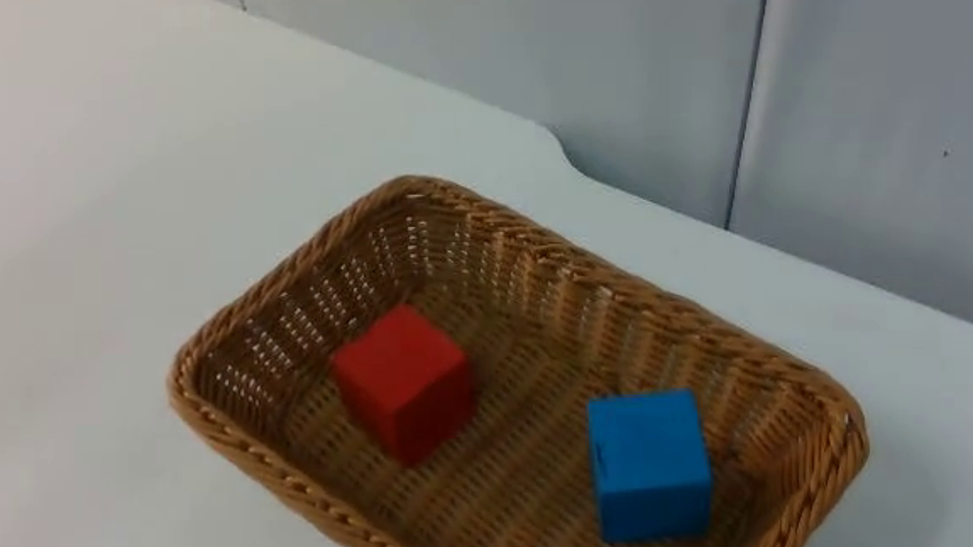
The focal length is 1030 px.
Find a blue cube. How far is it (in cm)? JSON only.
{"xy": [647, 464], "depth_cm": 45.4}
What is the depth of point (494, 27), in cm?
64.8
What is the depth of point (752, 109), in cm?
58.5
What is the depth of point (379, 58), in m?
0.73
